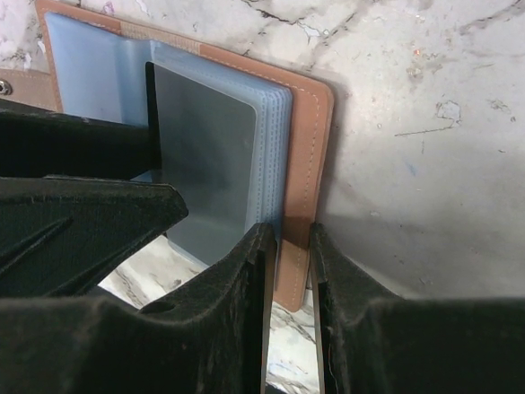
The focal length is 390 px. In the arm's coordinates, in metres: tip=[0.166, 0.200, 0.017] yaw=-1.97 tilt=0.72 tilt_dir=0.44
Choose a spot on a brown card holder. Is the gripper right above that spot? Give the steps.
Brown card holder: pixel (311, 92)
Where the gripper would land: (295, 227)
Gap right in the image ~ 0.007 m
Gap up in the image ~ 0.052 m
Image right, in the arm's axes = (cos(yaw), sin(yaw)) = (cos(-1.97), sin(-1.97)) = (-0.389, -0.921)
Image up, in the arm's axes = (-sin(yaw), cos(yaw)) = (0.921, -0.389)
Move = gap right * image right + gap up * image up = 0.007 * (-0.389, -0.921) + 0.052 * (0.921, -0.389) = (0.045, -0.027) m
New position = tip + move = (0.166, 0.200) + (0.045, -0.027) = (0.211, 0.173) m
Distance to move = sqrt(0.045**2 + (-0.027)**2) = 0.052 m
Lined up (within 0.02 m)? 0.052 >= 0.02, so no
